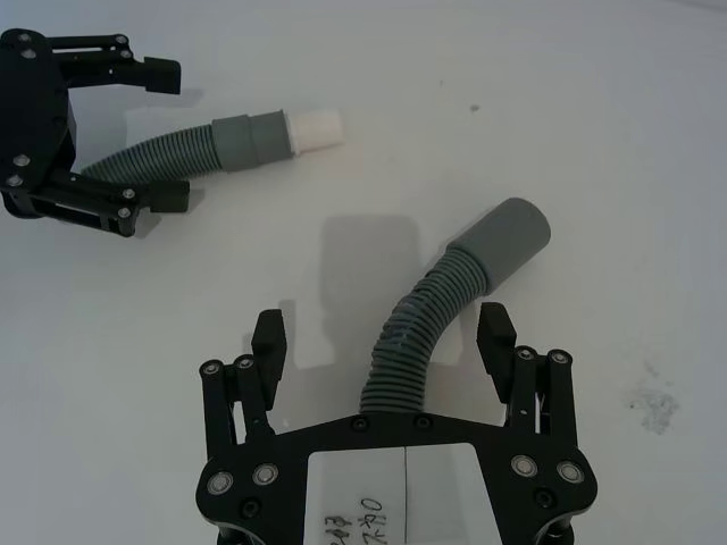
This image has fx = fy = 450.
Can you tell me which is farther away, the spot at (493, 361) or the spot at (177, 410)?
A. the spot at (177, 410) B. the spot at (493, 361)
Answer:
A
Could you work out the distance between the cuff at pixel (511, 241) and the spot at (316, 439)?
A. 55 millimeters B. 79 millimeters C. 165 millimeters D. 114 millimeters
Answer:
D
Looking at this photo, what's the depth of the spot at (677, 73)?
A. 247 millimeters B. 113 millimeters
Answer:
A
What's the depth of the spot at (519, 304) in this frame?
A. 89 millimeters B. 196 millimeters
Answer:
B
How far would I have to move to get from the spot at (76, 116) to the spot at (519, 304) in a straight line?
A. 189 millimeters B. 268 millimeters
Answer:
B
So how far away from us is the spot at (269, 386) in this picture?
A. 556 millimeters B. 148 millimeters C. 76 millimeters D. 286 millimeters
Answer:
B
